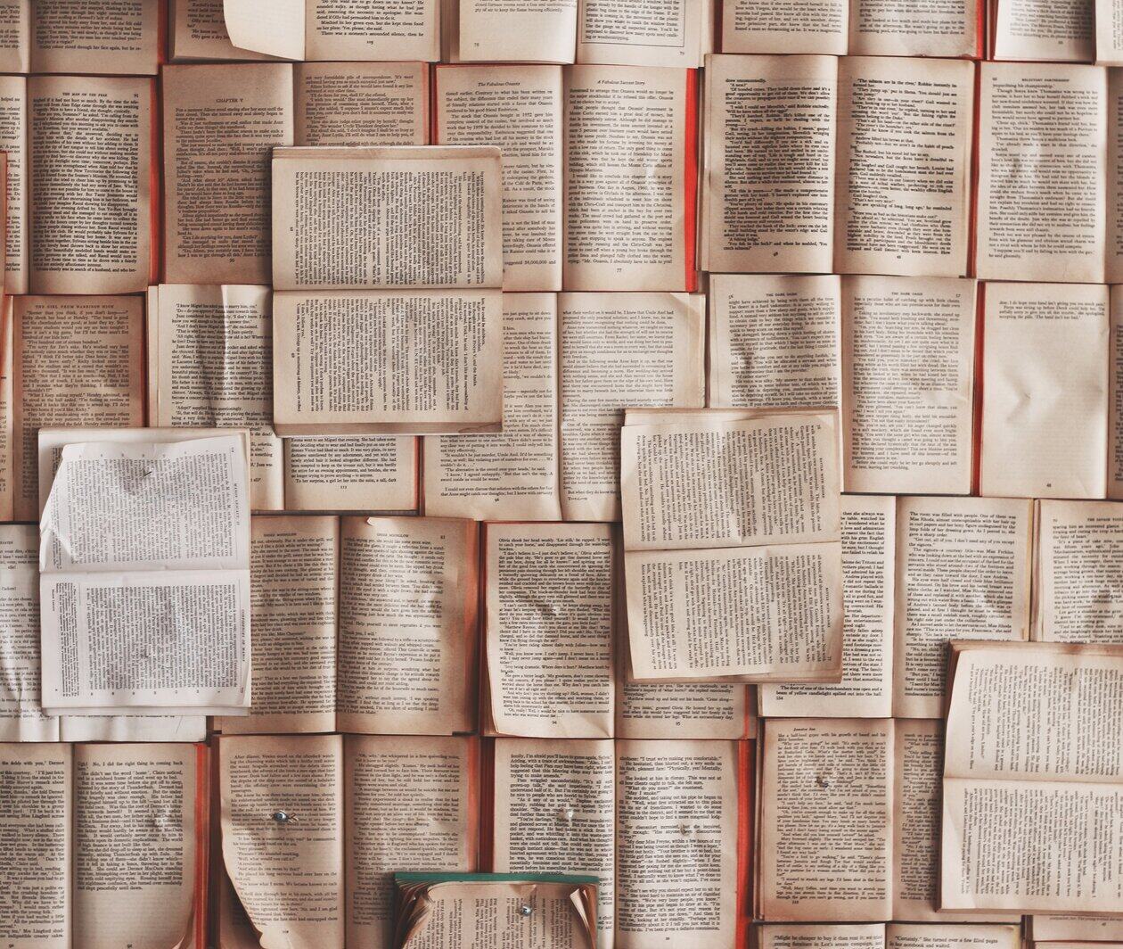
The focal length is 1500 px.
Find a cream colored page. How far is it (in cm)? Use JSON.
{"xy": [388, 362], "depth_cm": 115.6}
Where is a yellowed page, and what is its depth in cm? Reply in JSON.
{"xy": [618, 381], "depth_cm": 117.3}
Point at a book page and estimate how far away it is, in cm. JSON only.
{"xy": [522, 438], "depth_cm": 117.3}
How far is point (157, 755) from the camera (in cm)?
117.3
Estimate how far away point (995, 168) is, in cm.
117.6
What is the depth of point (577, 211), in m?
1.169
